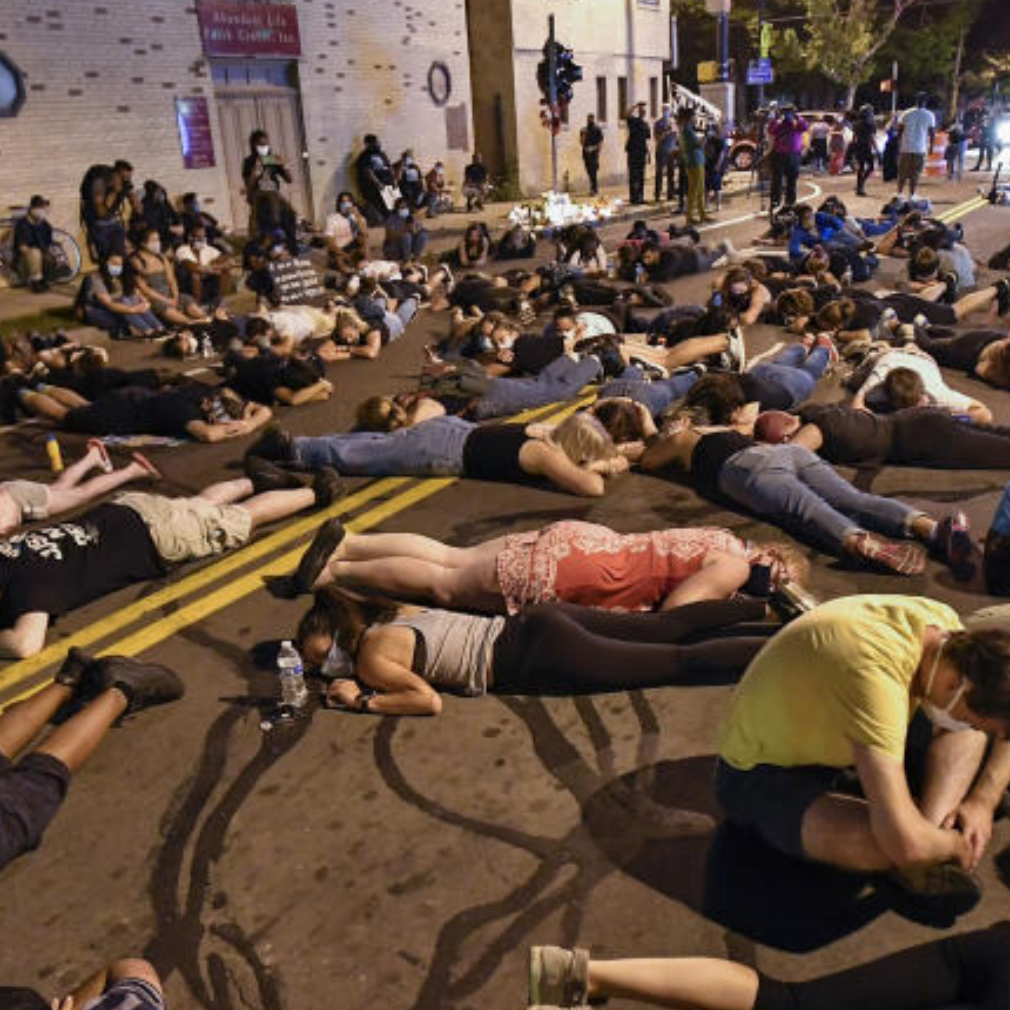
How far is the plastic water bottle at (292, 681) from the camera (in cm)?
484.8
